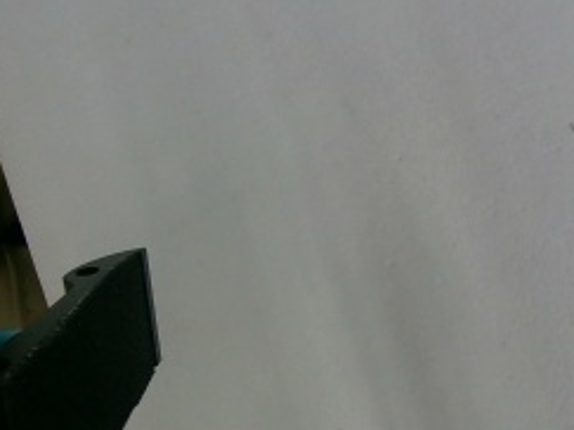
**Question:** How far into the scene is the bare white tabletop near (367, 131), counting from the camera?
**Answer:** 21.8 centimetres

**Question:** How far into the scene is the point at (516, 166), counting from the camera?
**Answer:** 20.4 centimetres

**Question:** How far into the scene is the point at (459, 308), counting from the camera?
**Answer:** 20.2 centimetres

**Question:** How far into the scene is the point at (289, 107), counting from the camera?
**Answer:** 22.7 centimetres

**Question:** How far into the scene is the point at (556, 421), counting from the camera?
**Answer:** 18.9 centimetres

**Question:** How far into the scene is the point at (320, 131), counting from the camera?
**Answer:** 22.3 centimetres

**Question:** What depth would a depth sensor at the camera report for the point at (24, 206)?
**Answer:** 24.7 centimetres

